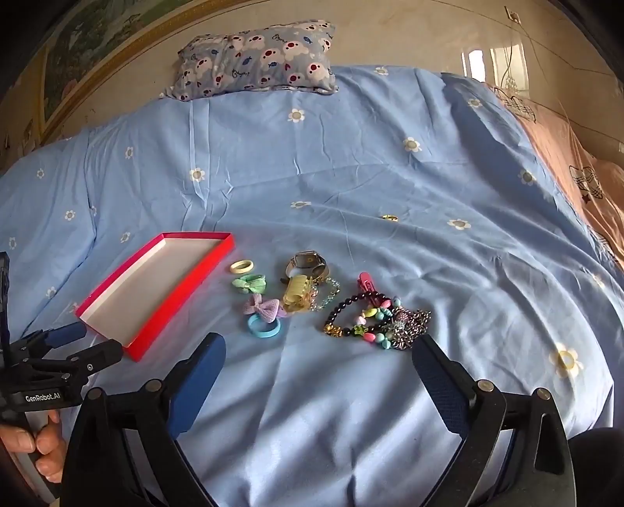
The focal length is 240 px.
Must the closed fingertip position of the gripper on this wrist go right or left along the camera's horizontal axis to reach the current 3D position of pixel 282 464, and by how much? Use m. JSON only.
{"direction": "left", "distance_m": 0.025}

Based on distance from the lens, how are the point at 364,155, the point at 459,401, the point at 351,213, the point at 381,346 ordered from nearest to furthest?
1. the point at 459,401
2. the point at 381,346
3. the point at 351,213
4. the point at 364,155

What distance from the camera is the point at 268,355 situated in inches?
8.19

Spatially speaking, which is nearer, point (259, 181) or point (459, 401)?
point (459, 401)

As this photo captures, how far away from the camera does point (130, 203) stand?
0.601 m

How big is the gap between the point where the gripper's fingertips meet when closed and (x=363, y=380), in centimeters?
7.8

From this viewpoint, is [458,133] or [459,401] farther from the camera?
[458,133]

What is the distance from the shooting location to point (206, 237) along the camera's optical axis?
449 millimetres

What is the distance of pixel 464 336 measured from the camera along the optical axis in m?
0.190

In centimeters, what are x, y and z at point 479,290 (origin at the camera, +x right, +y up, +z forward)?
(19.1, -2.6, 23.4)

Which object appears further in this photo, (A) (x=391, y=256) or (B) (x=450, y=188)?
(B) (x=450, y=188)

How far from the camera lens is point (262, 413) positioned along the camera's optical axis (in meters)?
0.155

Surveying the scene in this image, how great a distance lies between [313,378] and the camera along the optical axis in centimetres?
18.2

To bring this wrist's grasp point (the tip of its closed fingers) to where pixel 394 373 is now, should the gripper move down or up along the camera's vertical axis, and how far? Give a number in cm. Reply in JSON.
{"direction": "down", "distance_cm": 5.0}

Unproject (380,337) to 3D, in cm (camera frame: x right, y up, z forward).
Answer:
(5.9, -6.4, 21.1)

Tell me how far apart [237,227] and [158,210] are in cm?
34.3

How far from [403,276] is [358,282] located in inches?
2.38

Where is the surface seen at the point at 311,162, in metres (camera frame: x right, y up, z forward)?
(-0.013, 0.271, 0.579)

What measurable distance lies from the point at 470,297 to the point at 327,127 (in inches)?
21.86

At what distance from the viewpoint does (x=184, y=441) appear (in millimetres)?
135

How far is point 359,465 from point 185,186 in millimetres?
713

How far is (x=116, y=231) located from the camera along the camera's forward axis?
61.1cm

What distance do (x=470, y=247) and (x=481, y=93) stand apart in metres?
0.634

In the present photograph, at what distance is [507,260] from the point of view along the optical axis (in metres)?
0.253

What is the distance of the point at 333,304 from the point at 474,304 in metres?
0.160

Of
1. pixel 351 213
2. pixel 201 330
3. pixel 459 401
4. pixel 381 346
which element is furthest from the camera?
pixel 351 213

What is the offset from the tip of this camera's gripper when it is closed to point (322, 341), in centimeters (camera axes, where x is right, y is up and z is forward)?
(0.4, -3.4, 9.4)
